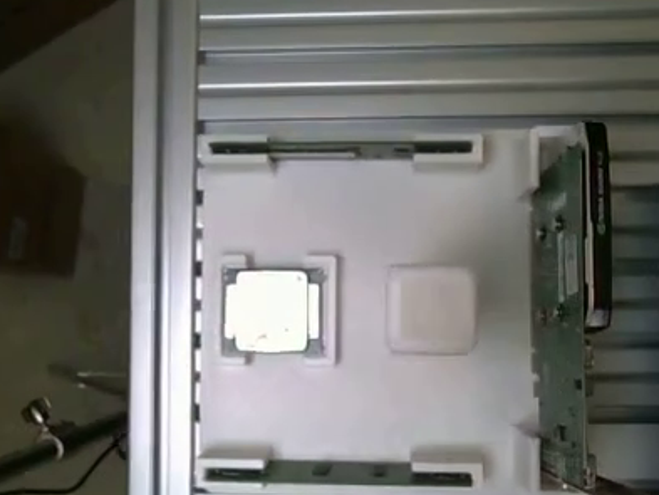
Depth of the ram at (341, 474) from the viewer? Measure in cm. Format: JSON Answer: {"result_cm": 33.1}
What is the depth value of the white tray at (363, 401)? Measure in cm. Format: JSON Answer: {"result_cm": 34.8}
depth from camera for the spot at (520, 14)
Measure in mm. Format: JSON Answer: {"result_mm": 371}
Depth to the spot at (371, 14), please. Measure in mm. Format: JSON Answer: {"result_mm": 379}
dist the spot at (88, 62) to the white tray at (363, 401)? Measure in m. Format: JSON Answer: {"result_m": 1.169}
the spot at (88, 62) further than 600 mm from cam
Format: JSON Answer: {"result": true}
